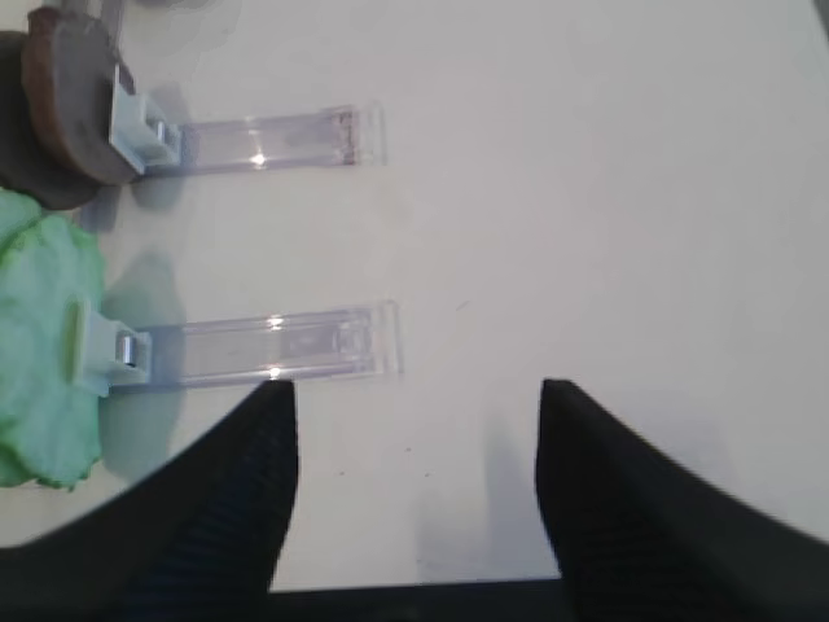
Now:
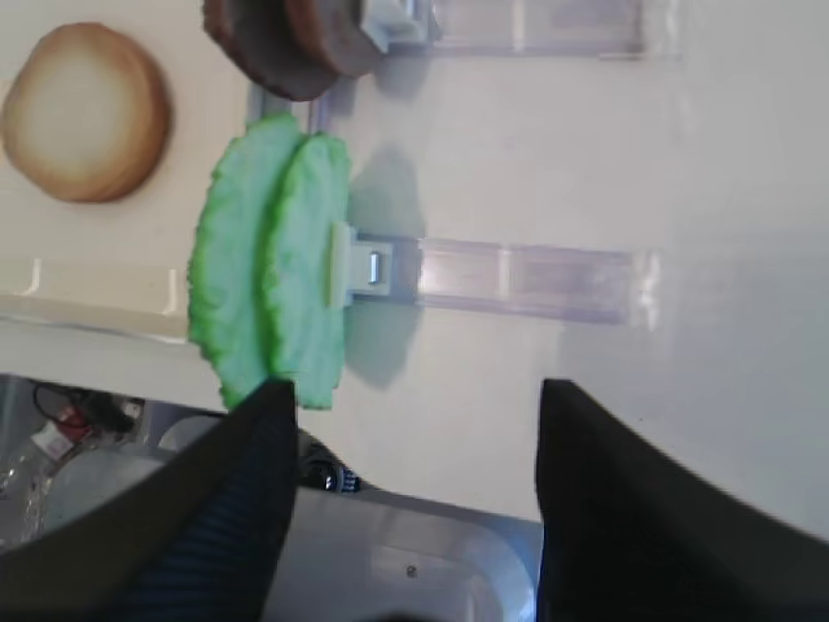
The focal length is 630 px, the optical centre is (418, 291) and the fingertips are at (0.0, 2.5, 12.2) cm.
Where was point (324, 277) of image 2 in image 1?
[66, 353]
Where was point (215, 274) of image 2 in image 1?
out of view
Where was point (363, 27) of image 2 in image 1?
[111, 142]
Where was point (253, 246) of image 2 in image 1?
out of view
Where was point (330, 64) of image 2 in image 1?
[76, 163]
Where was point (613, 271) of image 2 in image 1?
[355, 327]
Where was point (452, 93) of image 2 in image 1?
[206, 203]
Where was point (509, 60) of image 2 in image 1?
[253, 175]
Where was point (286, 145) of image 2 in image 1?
[22, 219]
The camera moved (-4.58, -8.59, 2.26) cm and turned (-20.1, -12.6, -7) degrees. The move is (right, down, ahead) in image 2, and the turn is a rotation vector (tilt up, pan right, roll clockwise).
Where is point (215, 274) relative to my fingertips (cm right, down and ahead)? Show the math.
Match in image 1: out of view, so can't triangulate
Depth by eye ≈ 20.1 cm
Right of the camera = (x − centre x) × depth ÷ focal length = (215 − 418) × 20.1 ÷ 630 = -6.5 cm
Down from the camera = (y − centre y) × depth ÷ focal length = (274 − 291) × 20.1 ÷ 630 = -0.5 cm
Offset = (right, down, depth) − fingertips = (-6.5, -0.5, 20.1) − (0.0, 2.5, 12.2) = (-6.5, -3.0, 7.9) cm
Is that point where the fingertips would close? no
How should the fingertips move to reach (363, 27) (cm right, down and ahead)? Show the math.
Match in image 1: (111, 142)
Lens distortion: small
Corrected for the turn = (111, 142) rotated by (20.1, 12.6, 7) degrees = (269, -133)
Disparity in y = -133 − 27 = -160 px
Pixels from centre = -133 − 291 = -424 px
Depth = (focal length × move down − pixels from centre × move ahead) ÷ disparity = (630 × (-8.59) − (-424) × 2.26) ÷ (-160) = (-5411.7 − (-958.24)) ÷ (-160) = -4453.46 ÷ (-160) = 27.8 cm
Right of the camera ≈ -2.4 cm
Down from the camera ≈ -11.5 cm
Offset = (right, down, depth) − fingertips = (-2.4, -11.5, 27.8) − (0.0, 2.5, 12.2) = (-2.4, -14.0, 15.6) cm
Is that point where the fingertips would close? no
